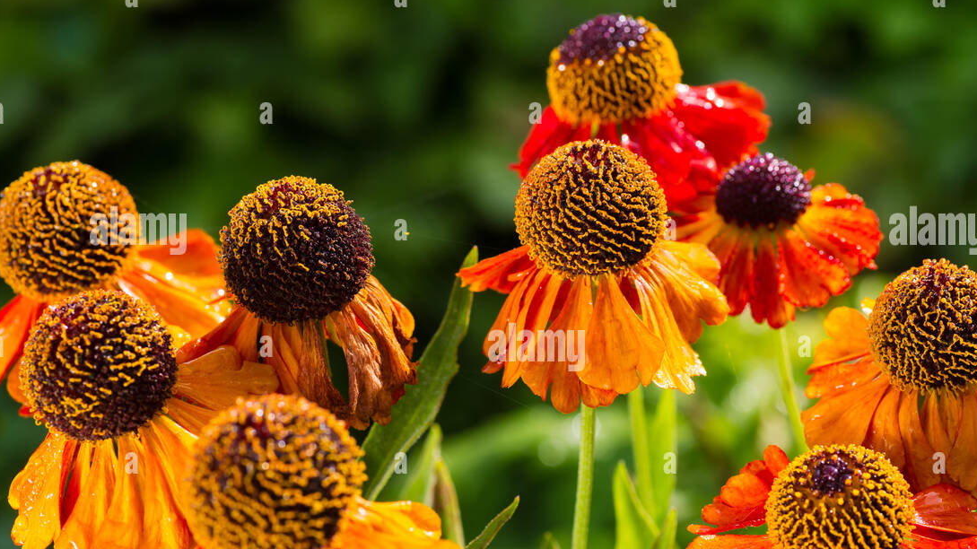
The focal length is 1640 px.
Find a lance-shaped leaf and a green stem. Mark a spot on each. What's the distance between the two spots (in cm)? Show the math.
Lance-shaped leaf: pixel (421, 391), depth ≈ 23.3 cm
Green stem: pixel (579, 541), depth ≈ 23.7 cm
Offset across the image ≈ 3.1 cm
Depth offset = 23.7 − 23.3 = 0.4 cm
Straight-line distance = √(offset across the image² + depth offset²) = √(3.1² + 0.4²) = 3.1 cm
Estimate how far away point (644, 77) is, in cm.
25.4
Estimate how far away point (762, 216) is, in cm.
24.7
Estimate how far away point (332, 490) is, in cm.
19.6
